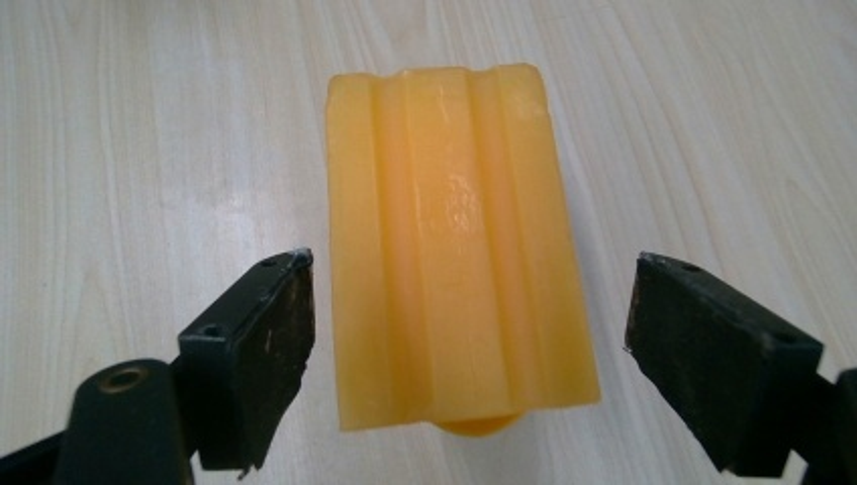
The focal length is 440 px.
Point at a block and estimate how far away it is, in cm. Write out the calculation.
Pixel: (461, 344)
Opposite edges: (333, 259), (573, 243)
Size in the image = √((573 − 333)² + (259 − 243)²) = 241 px
True size ≈ 7.0 cm
Depth = focal length × true size / size in the image = 440 × 7.0 / 241 = 12.8 cm
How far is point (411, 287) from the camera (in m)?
0.12
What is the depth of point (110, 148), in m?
0.23
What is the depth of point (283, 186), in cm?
22.4
